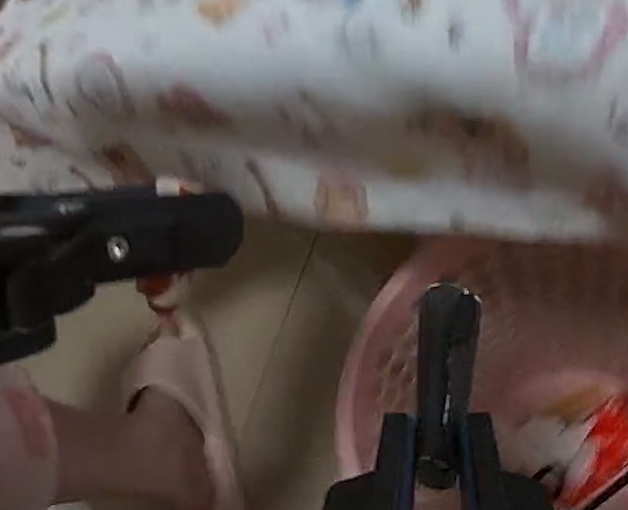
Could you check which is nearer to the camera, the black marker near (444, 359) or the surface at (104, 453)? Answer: The black marker near (444, 359).
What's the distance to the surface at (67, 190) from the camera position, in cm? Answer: 33.7 cm.
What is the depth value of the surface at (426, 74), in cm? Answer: 14.0 cm.
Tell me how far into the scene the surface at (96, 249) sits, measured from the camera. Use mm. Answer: 106 mm.
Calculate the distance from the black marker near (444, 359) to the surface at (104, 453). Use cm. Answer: 39.5 cm.
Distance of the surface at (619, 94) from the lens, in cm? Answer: 11.6 cm.
